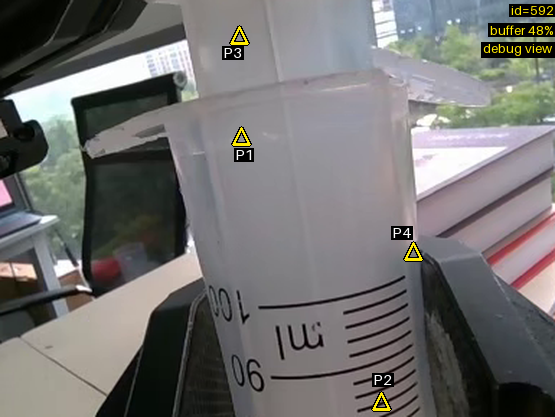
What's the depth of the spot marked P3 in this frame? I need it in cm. 7.5
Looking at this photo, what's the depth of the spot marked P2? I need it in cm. 8.1
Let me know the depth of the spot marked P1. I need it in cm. 7.4
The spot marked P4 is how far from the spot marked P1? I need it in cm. 3.1
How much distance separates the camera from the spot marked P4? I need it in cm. 8.5
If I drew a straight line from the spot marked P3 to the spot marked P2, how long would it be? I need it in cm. 5.4
